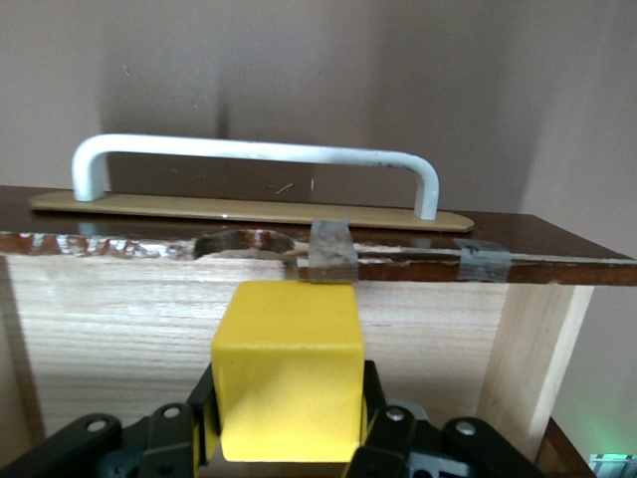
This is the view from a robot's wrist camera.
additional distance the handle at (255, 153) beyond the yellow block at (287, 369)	5 centimeters.
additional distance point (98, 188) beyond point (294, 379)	5 centimeters.
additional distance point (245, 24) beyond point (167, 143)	11 centimeters.
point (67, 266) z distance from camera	22 centimeters.
